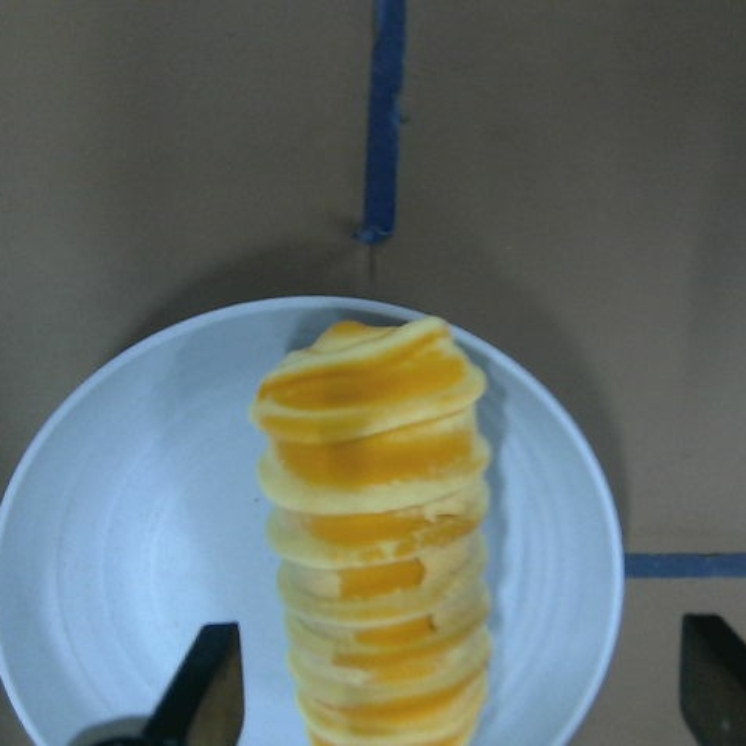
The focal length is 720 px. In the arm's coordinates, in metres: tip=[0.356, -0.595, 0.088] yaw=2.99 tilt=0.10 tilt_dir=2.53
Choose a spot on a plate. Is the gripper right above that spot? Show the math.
Plate: pixel (128, 536)
Going straight down, the gripper lands at: (431, 557)
Gap right in the image ≈ -0.095 m
Gap up in the image ≈ -0.006 m (measured in the arm's xy plane; from this camera angle, the point appears above the landing spot)
Image right, in the arm's axes = (cos(yaw), sin(yaw)) = (cos(2.99), sin(2.99)) = (-0.989, 0.151)
Image up, in the arm's axes = (-sin(yaw), cos(yaw)) = (-0.151, -0.989)
Move = gap right × image right + gap up × image up = -0.095 × (-0.989, 0.151) + (-0.006) × (-0.151, -0.989) = (0.095, -0.008) m
Target = tip + move = (0.356, -0.595) + (0.095, -0.008) = (0.451, -0.603) m
Length of the move = √(0.095² + (-0.008)²) = 0.095 m
Lined up (within 0.02 m)? 0.095 ≥ 0.02, so no
